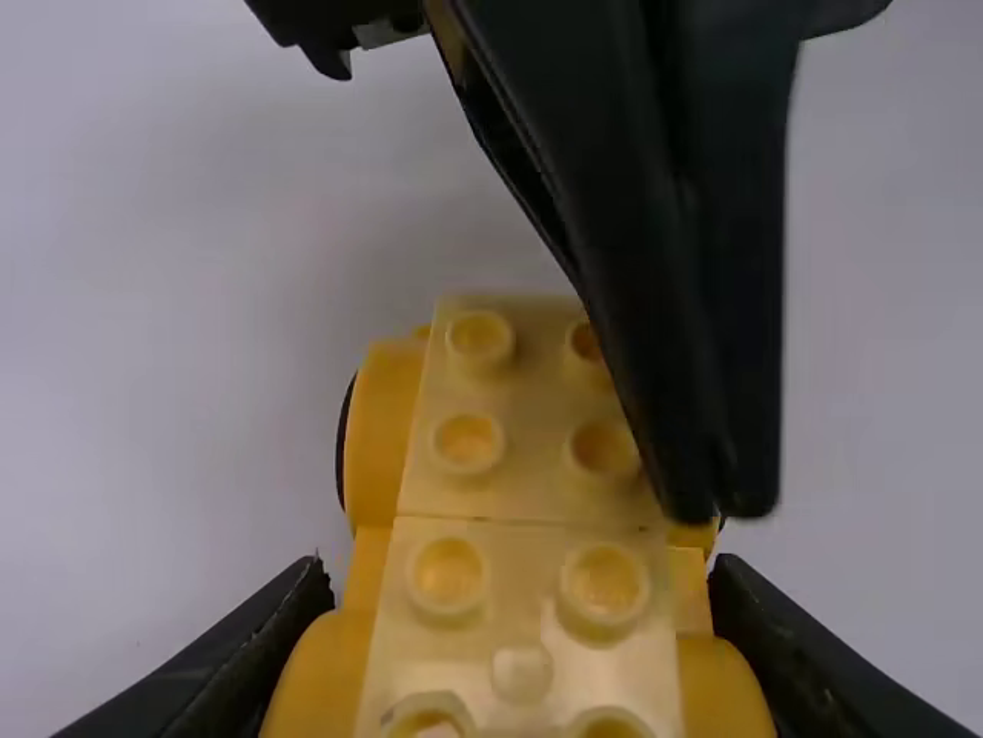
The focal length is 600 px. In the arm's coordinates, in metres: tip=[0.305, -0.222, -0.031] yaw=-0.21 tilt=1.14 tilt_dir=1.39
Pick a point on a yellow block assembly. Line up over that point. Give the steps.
Yellow block assembly: pixel (522, 646)
Where the gripper would land: (507, 592)
Error right in the picture ≈ 0.004 m
Error up in the picture ≈ -0.015 m
Picture right, in the arm's axes = (cos(yaw), sin(yaw)) = (cos(-0.21), sin(-0.21)) = (0.978, -0.208)
Picture up, in the arm's axes = (-sin(yaw), cos(yaw)) = (0.208, 0.978)
Move = error right · picture right + error up · picture up = 0.004 · (0.978, -0.208) + (-0.015) · (0.208, 0.978) = (0.001, -0.016) m
Goal = tip + move = (0.305, -0.222) + (0.001, -0.016) = (0.306, -0.238) m
Distance to move = √(0.001² + (-0.016)²) = 0.016 m
Lined up to begin with (within 0.02 m)? 0.016 < 0.02, so yes
